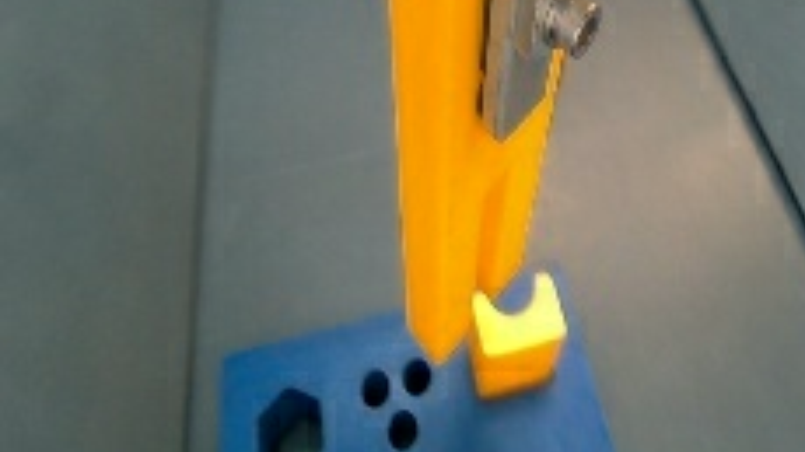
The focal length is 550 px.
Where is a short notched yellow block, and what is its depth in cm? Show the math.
Position in the image: (512, 355)
Endpoints: (475, 344), (564, 326)
Size in the image = √((564 - 475)² + (344 - 326)²) = 91 px
True size ≈ 5.0 cm
Distance = focal length · true size / size in the image = 550 · 5.0 / 91 = 30.2 cm
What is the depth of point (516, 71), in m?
0.129
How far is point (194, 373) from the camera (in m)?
0.397
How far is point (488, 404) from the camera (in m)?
0.337
